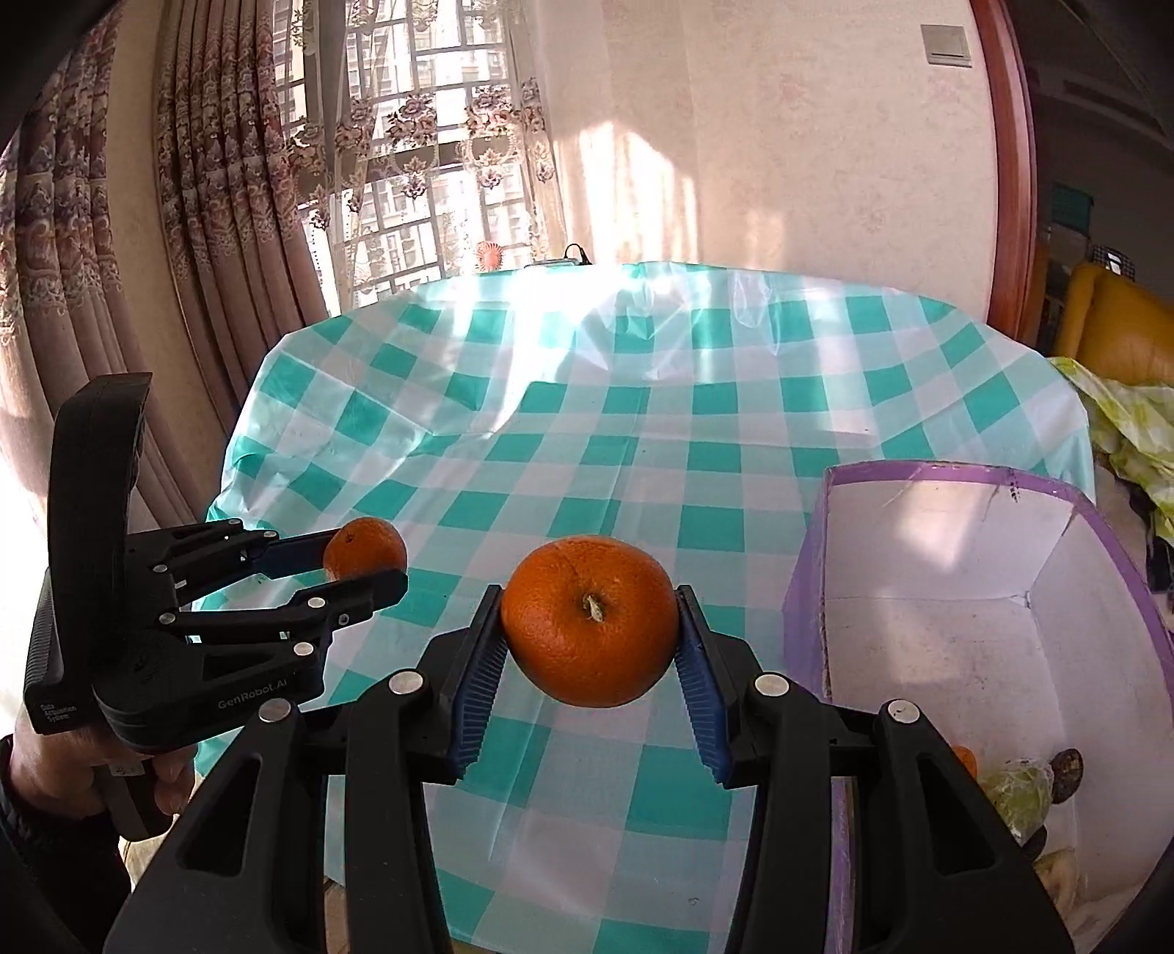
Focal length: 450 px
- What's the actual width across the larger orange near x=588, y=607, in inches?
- Something like 1.6 in.
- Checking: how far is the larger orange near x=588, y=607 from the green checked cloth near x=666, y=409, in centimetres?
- Around 48.5 cm, point to point.
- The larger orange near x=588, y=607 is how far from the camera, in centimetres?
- I'd estimate 9.5 cm.
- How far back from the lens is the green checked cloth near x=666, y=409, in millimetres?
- Roughly 554 mm from the viewpoint.
